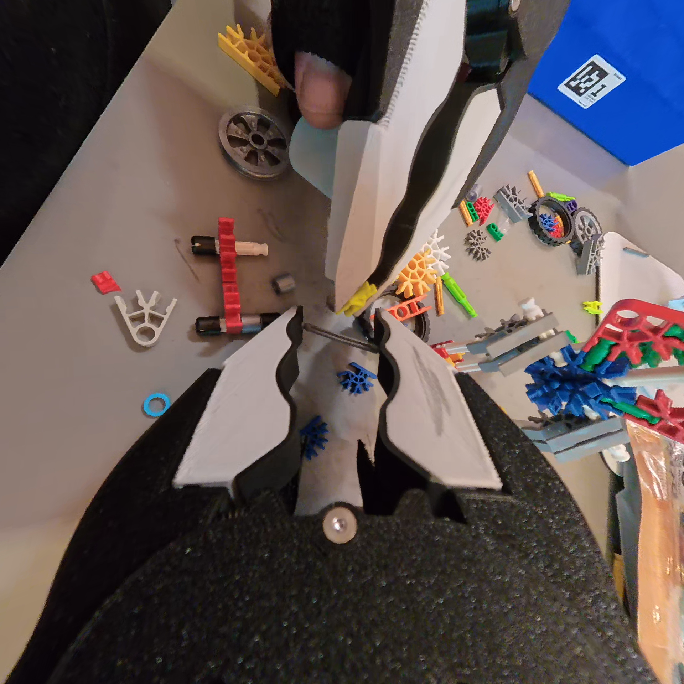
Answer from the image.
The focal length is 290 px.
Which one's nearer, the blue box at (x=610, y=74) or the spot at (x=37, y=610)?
the spot at (x=37, y=610)
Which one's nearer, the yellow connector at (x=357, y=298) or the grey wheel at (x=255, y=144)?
the yellow connector
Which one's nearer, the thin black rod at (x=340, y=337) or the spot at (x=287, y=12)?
the spot at (x=287, y=12)
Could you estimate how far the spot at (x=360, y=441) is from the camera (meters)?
0.156 meters
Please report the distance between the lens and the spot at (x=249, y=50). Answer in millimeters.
157 millimeters
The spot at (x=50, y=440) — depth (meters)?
0.109 meters
